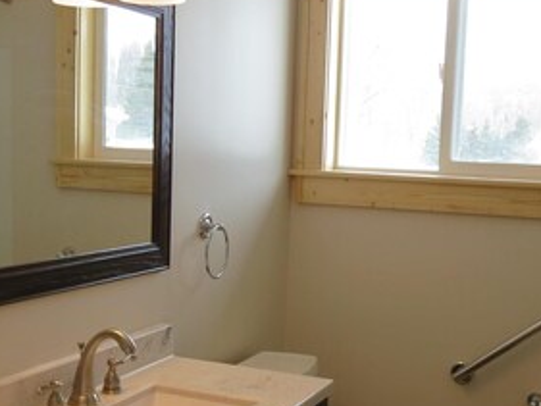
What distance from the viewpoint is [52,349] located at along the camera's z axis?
200 cm

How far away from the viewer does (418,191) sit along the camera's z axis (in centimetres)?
307

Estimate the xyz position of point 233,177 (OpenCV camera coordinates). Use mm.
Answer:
(-115, -76, 2796)

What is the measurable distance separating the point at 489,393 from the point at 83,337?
1537 millimetres

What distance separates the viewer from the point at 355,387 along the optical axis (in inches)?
126

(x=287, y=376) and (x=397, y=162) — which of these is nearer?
(x=287, y=376)

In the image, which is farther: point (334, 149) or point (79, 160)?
point (334, 149)

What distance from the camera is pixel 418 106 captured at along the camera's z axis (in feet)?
10.5

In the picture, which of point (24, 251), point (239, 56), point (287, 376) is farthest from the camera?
point (239, 56)

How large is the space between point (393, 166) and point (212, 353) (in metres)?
0.99

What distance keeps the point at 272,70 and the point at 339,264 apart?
73cm

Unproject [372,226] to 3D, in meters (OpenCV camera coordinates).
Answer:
(0.36, 0.08, 3.14)

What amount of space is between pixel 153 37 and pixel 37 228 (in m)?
0.65

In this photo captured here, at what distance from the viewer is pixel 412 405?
123 inches

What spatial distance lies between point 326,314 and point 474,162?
754 mm

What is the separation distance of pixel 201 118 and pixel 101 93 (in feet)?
1.56

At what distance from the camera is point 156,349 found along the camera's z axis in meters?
2.37

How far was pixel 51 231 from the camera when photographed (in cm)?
198

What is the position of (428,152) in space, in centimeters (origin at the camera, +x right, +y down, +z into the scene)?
(56, -17, 317)

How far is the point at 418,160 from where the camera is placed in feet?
10.5

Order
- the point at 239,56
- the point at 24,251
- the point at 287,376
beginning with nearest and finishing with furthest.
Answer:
the point at 24,251 → the point at 287,376 → the point at 239,56

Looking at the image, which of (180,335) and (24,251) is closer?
(24,251)

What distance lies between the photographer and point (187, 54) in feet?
8.16
